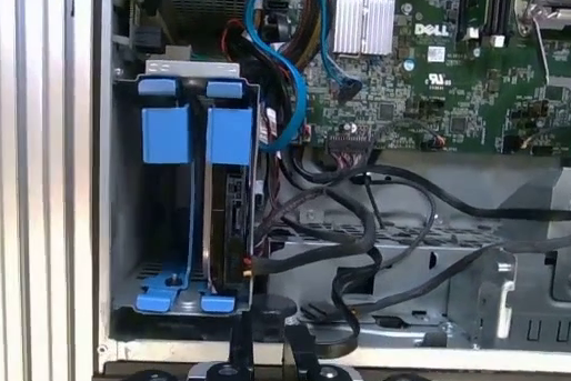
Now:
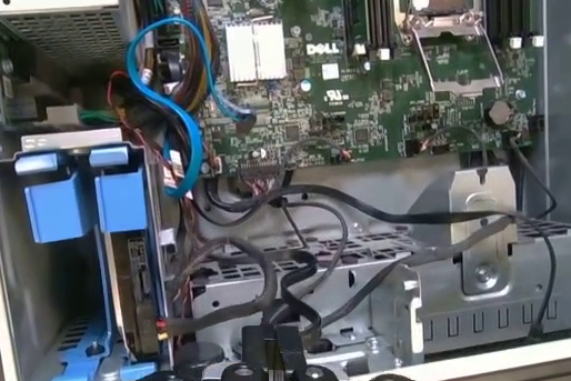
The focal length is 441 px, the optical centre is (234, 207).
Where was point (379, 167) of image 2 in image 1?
[470, 161]
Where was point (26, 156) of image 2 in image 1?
[148, 78]
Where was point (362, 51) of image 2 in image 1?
[475, 36]
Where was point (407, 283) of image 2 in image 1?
[501, 265]
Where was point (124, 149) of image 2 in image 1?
[240, 85]
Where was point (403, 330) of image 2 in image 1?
[487, 314]
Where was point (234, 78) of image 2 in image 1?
[338, 48]
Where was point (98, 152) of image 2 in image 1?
[215, 84]
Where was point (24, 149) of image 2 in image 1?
[147, 72]
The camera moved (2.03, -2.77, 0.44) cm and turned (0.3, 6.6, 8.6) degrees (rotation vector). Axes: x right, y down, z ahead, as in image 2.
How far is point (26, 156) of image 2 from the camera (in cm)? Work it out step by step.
Same point in image 1: (148, 78)
Lens distortion: small
Corrected for the turn = (148, 78) rotated by (-0.3, -6.6, -8.6) degrees = (75, 95)
Parallax in y = 95 - 156 = -61 px
Pixels from centre = 95 - 207 = -112 px
Depth = (focal length · move down - pixels from centre · move ahead) / parallax = (441 · (-2.77) - (-112) · 0.44) / (-61) = (-1221.57 - (-49.28)) / (-61) = -1172.29 / (-61) = 19.2 cm
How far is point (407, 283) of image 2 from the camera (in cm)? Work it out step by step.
Same point in image 1: (501, 265)
Lens distortion: small
Corrected for the turn = (501, 265) rotated by (-0.3, -6.6, -8.6) degrees = (441, 229)
Parallax in y = 229 - 283 = -54 px
Pixels from centre = 229 - 207 = 22 px
Depth = (focal length · move down - pixels from centre · move ahead) / parallax = (441 · (-2.77) - 22 · 0.44) / (-54) = (-1221.57 - 9.68) / (-54) = -1231.25 / (-54) = 22.8 cm
